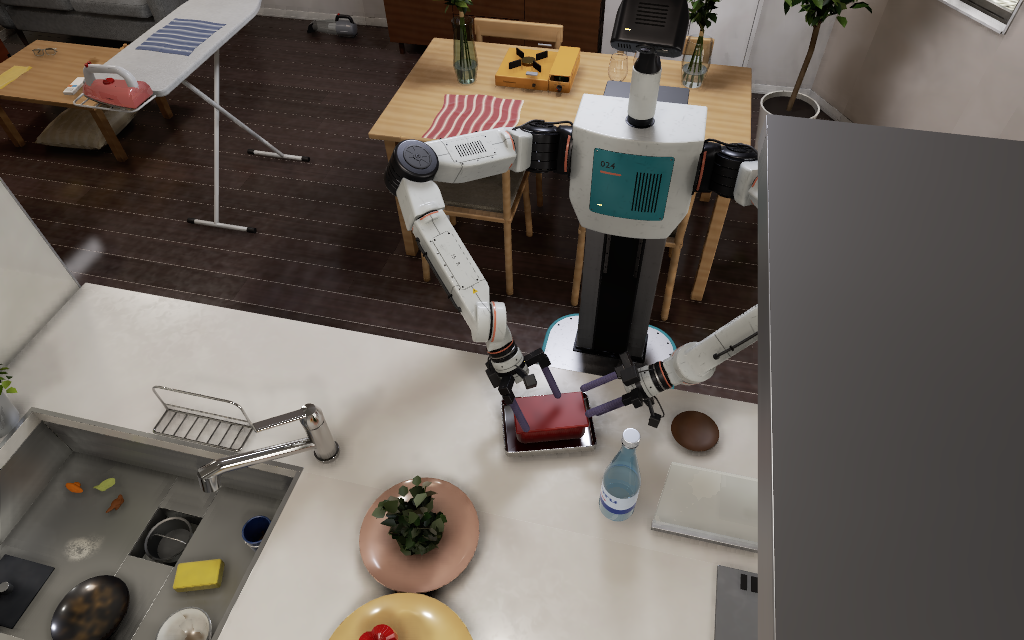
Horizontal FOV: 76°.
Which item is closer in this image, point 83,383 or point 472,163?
point 472,163

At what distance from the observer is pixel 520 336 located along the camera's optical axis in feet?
9.321

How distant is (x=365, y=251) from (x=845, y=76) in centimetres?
286.5

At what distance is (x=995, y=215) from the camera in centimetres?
58.5

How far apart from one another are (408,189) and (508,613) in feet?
2.907

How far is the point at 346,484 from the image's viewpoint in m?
1.462

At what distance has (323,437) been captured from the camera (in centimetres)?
143.3

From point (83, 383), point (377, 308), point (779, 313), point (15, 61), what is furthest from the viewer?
point (15, 61)

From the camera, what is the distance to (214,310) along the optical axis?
71.68 inches

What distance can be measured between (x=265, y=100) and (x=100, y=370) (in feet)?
9.731

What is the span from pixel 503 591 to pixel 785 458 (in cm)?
99.8

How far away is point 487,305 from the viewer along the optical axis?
136.3cm

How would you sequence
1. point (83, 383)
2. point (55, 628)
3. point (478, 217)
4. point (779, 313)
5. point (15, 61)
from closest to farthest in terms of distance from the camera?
1. point (779, 313)
2. point (55, 628)
3. point (83, 383)
4. point (478, 217)
5. point (15, 61)

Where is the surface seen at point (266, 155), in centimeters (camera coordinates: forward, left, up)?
(376.1, 140.7, 94.3)

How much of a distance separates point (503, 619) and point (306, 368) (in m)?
0.798

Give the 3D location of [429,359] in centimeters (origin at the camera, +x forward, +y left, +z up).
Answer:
(169.0, 21.2, -10.2)

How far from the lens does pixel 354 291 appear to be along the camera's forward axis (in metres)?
3.043

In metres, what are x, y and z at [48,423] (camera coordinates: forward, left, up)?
(1.643, 1.160, -0.259)

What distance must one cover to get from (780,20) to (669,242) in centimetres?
204.7

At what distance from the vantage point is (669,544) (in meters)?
1.356

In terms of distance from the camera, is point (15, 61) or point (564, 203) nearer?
point (564, 203)

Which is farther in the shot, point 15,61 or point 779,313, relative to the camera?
point 15,61

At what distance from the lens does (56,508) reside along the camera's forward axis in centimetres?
164.5
